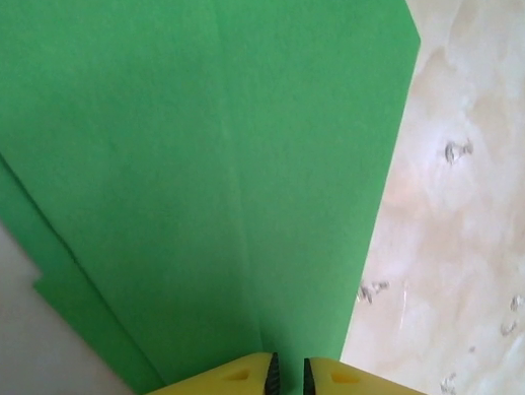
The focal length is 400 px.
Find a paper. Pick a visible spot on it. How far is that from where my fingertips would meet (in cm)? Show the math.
Where the fingertips would meet: at (291, 375), depth: about 9.4 cm
Paper: at (204, 166), depth: about 7.9 cm
Ahead = object depth - fingertip depth = 7.9 - 9.4 = -1.5 cm
Right of the fingertips: about -1.7 cm
Down from the fingertips: about -4.7 cm
Total distance = sqrt(ahead^2 + right^2 + down^2) = sqrt((-1.5)^2 + (-1.7)^2 + (-4.7)^2) = 5.2 cm
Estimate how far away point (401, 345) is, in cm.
12.1
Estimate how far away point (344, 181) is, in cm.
10.0
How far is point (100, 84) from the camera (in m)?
0.068
